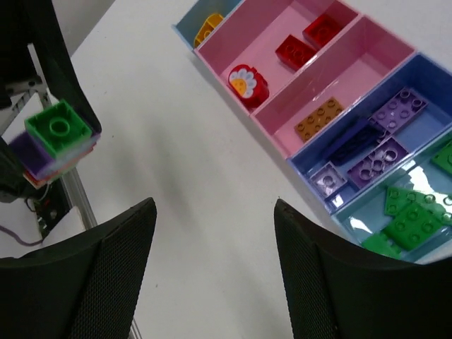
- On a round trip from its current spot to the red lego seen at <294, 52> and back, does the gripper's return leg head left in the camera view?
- yes
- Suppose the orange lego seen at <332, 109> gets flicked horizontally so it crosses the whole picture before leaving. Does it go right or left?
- left
